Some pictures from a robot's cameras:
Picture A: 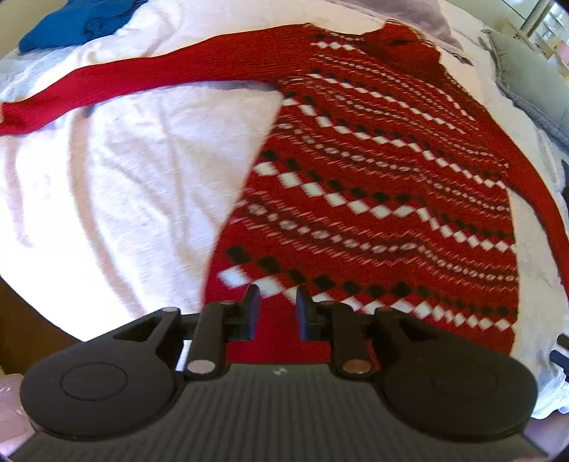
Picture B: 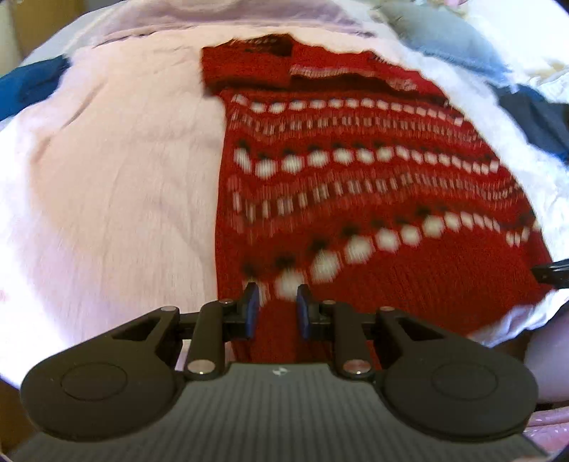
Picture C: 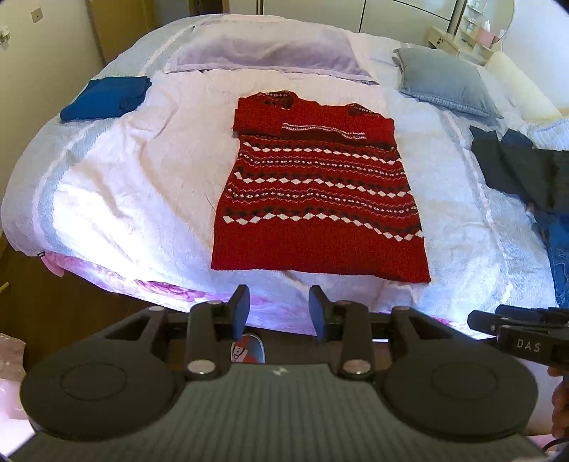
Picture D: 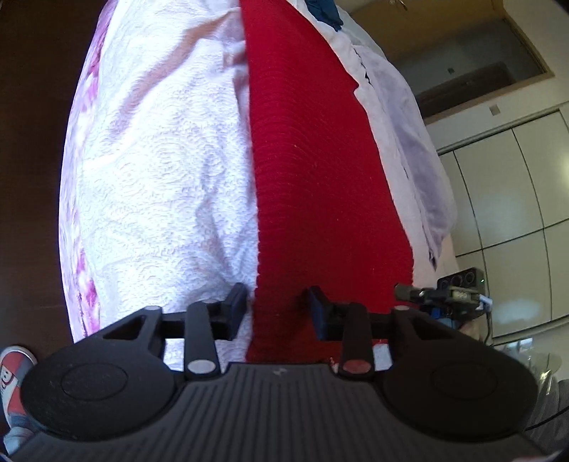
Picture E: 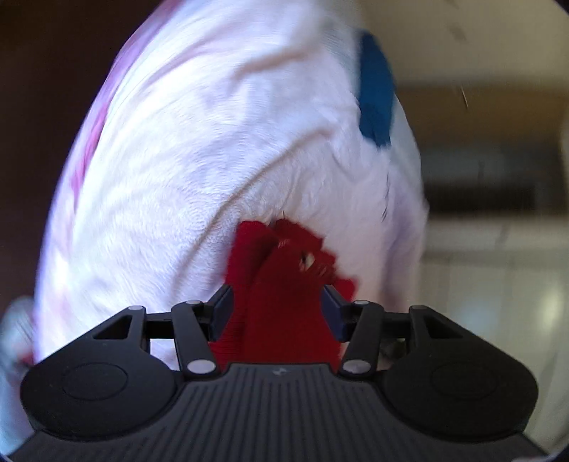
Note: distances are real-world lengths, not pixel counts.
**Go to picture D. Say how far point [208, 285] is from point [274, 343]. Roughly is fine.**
about 49 millimeters

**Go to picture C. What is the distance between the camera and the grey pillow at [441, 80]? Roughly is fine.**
about 767 millimeters

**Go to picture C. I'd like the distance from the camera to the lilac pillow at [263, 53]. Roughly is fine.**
about 815 millimeters

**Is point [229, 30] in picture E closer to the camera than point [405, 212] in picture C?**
yes

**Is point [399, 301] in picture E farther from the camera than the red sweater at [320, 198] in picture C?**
yes

